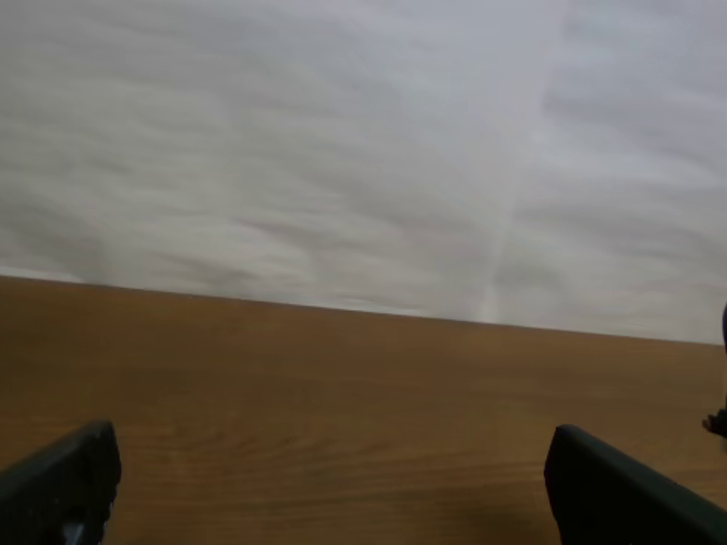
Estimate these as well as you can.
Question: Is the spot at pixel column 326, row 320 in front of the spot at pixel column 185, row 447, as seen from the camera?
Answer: no

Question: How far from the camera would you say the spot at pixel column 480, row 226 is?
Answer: approx. 0.657 m

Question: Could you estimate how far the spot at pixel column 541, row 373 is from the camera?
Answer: approx. 0.610 m

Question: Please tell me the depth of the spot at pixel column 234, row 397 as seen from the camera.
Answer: approx. 0.473 m

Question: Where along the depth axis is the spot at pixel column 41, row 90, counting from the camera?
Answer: approx. 0.527 m

